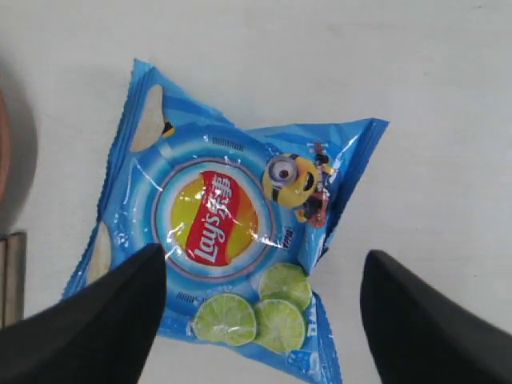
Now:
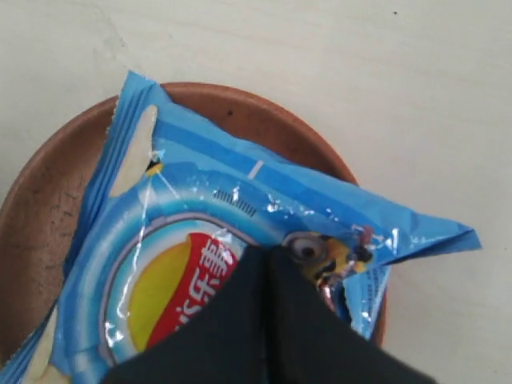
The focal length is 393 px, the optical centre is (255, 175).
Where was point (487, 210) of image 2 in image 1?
[98, 45]
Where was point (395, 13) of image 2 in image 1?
out of view
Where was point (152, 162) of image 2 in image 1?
moved
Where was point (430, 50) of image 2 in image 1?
out of view
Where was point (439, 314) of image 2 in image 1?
[75, 134]
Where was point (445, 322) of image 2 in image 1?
[81, 139]
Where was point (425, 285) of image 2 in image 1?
[59, 114]
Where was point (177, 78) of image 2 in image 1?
out of view
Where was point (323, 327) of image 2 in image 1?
on the gripper
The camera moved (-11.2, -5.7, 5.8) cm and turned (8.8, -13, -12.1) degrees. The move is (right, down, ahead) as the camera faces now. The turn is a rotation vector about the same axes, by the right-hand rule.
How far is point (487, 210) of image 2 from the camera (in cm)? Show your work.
In image 1: (98, 45)
Lens distortion: small
Corrected for the turn = (98, 45) rotated by (-8.8, 13, 12.1) degrees = (219, 96)
Parallax in x = 219 − 487 = -268 px
Pixels from centre = 219 − 255 = -36 px
Depth = (focal length × move right − pixels from centre × move ahead) ÷ parallax = (393 × (-11.2) − (-36) × 5.8) ÷ (-268) = (-4401.6 − (-208.8)) ÷ (-268) = -4192.8 ÷ (-268) = 15.6 cm
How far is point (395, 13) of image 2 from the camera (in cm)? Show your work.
In image 1: out of view, so can't triangulate
Depth by eye ≈ 17.2 cm
